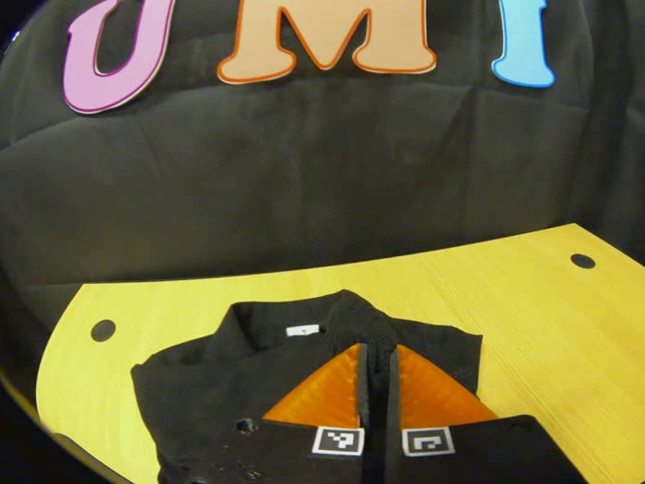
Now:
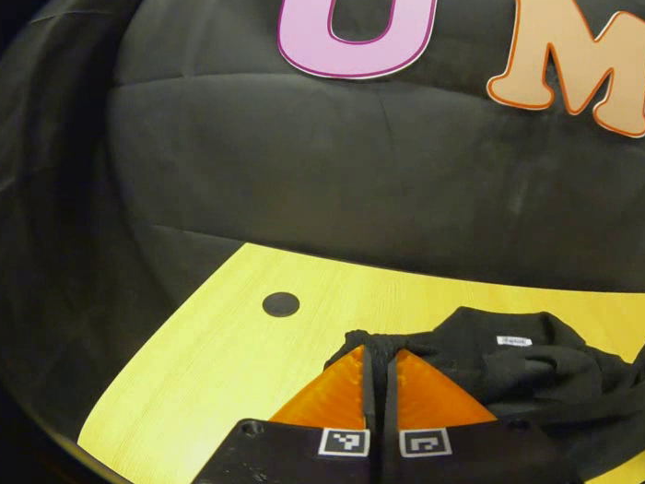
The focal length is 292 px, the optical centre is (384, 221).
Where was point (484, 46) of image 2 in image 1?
[216, 34]
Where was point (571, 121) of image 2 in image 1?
[330, 77]
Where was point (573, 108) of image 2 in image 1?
[324, 62]
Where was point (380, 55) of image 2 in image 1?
[130, 77]
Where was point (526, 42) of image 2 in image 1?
[253, 15]
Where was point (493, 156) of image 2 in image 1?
[245, 138]
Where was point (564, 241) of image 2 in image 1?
[362, 205]
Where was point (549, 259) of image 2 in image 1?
[355, 229]
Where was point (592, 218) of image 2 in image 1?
[386, 172]
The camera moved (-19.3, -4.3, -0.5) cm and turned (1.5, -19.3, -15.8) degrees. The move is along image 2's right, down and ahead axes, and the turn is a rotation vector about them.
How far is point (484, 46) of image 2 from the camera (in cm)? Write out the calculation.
Same point in image 1: (216, 34)
Lens distortion: too large to triangulate
Depth ≈ 35.0 cm
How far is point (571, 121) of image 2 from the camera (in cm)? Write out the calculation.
Same point in image 1: (330, 77)
Lens distortion: too large to triangulate
Depth ≈ 36.7 cm
